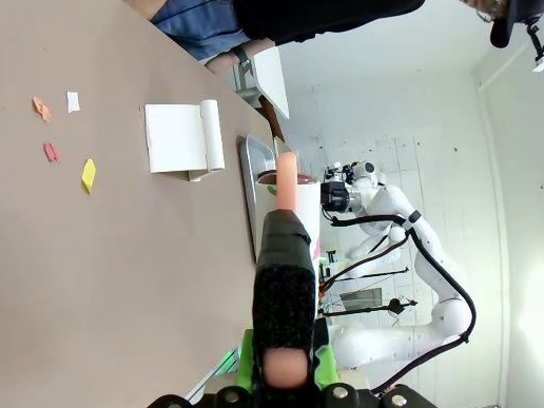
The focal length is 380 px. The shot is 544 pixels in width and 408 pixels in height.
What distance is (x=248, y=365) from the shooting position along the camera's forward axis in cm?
10.8

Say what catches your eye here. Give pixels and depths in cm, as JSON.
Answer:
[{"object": "scraps", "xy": [51, 152], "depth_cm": 33.7}, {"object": "table", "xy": [77, 305], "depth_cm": 34.1}]

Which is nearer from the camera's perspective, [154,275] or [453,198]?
[154,275]

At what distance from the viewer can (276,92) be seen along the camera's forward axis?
1654mm

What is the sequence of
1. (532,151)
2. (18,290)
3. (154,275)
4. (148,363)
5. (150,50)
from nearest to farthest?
(18,290) < (148,363) < (154,275) < (150,50) < (532,151)

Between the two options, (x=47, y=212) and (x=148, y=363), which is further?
(x=148, y=363)

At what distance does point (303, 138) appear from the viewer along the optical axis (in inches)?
161.95

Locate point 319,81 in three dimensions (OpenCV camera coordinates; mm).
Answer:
(517, -1310, 3951)

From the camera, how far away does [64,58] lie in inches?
14.26

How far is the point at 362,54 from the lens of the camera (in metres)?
3.33

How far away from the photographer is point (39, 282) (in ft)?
0.98

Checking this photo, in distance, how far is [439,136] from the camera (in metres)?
3.67

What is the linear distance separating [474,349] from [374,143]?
8.197 ft

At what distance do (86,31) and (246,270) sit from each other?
61.8 cm

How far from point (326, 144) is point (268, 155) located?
2.94 metres

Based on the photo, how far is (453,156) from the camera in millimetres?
3629

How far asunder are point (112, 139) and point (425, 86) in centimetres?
387.6

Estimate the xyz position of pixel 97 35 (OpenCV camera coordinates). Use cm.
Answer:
(-22.1, -22.0, 42.5)
